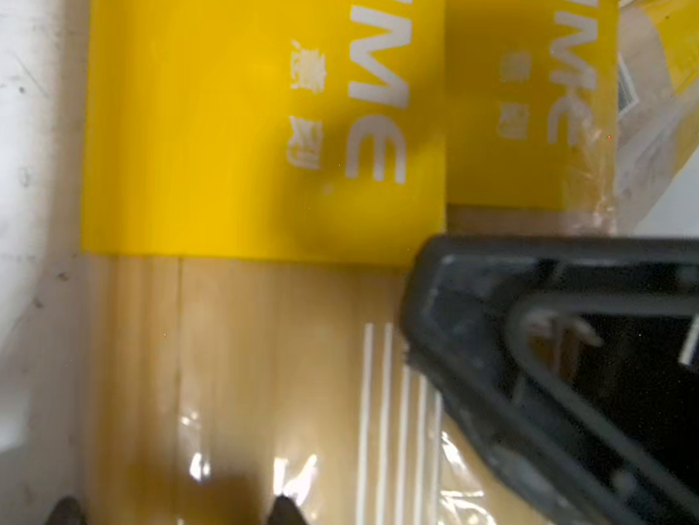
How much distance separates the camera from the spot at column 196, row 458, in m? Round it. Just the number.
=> 0.09
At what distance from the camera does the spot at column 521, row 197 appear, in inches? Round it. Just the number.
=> 6
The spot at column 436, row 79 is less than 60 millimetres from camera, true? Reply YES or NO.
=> NO
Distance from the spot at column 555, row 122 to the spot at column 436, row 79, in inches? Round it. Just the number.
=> 2
